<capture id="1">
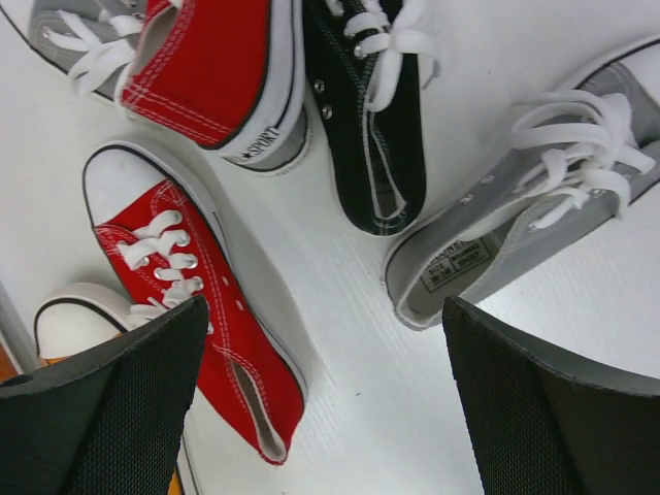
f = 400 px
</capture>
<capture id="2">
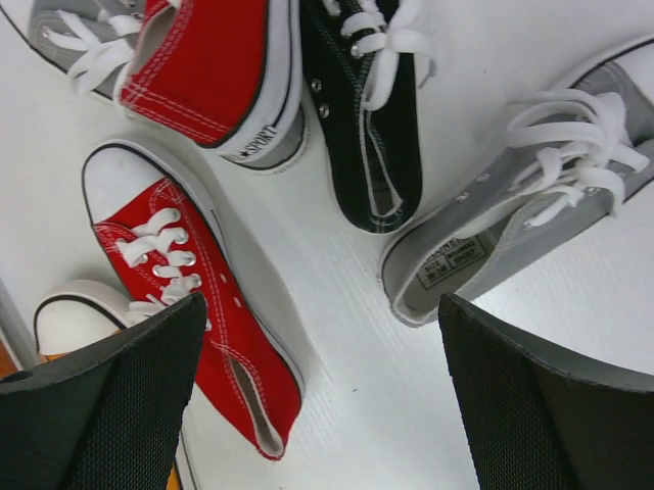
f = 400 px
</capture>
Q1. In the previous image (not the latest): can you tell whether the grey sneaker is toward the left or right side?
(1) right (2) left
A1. 2

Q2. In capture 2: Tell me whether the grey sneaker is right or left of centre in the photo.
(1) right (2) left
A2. 2

